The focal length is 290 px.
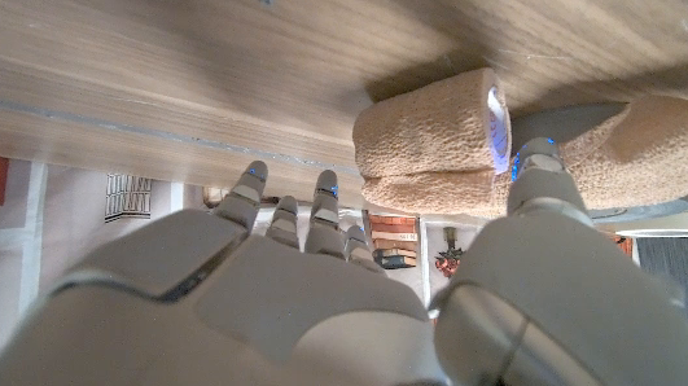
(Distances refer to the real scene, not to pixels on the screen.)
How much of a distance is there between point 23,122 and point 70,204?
22.6 cm

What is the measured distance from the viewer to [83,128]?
0.284 m

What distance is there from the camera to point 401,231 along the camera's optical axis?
0.651 m

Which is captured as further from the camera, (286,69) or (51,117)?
(51,117)

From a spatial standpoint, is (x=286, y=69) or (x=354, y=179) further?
(x=354, y=179)

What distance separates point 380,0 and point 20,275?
0.594 meters

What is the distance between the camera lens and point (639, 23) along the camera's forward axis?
106 mm

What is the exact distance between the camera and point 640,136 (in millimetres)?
130

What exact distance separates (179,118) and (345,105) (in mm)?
140

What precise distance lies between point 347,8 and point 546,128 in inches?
5.22

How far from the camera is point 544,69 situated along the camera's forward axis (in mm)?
137

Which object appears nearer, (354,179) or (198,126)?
(198,126)

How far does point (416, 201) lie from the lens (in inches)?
6.25

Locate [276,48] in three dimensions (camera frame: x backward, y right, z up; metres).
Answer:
(-0.144, -0.033, 0.066)

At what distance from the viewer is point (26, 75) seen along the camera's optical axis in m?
0.194

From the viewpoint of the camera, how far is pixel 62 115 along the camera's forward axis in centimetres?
25.7

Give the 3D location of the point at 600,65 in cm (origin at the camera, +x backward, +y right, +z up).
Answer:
(-13.1, 12.3, 5.6)

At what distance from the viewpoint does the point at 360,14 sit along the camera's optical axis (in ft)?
0.386

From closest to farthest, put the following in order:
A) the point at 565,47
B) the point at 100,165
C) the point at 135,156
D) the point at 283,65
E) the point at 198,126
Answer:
the point at 565,47
the point at 283,65
the point at 198,126
the point at 135,156
the point at 100,165

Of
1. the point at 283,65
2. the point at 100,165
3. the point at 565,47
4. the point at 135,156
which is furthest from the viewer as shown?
the point at 100,165

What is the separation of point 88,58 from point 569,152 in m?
0.269

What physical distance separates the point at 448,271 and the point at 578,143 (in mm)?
583

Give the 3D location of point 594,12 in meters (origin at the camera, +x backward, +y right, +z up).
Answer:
(-0.104, 0.095, 0.063)
